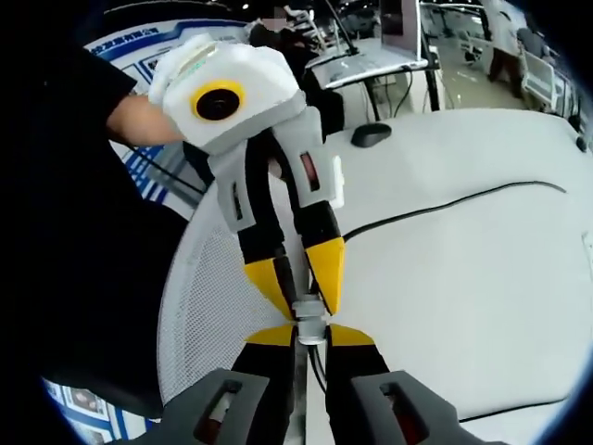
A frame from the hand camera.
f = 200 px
Of the two, point (214, 195) and point (429, 298), the farther is point (214, 195).
The depth of point (221, 245) is 26.1 cm.
Relative to the camera, point (320, 315) sits at a depth of 11.3 cm.
The picture puts point (441, 347) at a depth of 15.8 cm.
Point (334, 229) appears at a camera distance of 11.0 cm.
Point (214, 195) and point (172, 330) sit about 19.8 cm from each other.
Point (172, 330) appears at a camera distance of 16.5 cm.
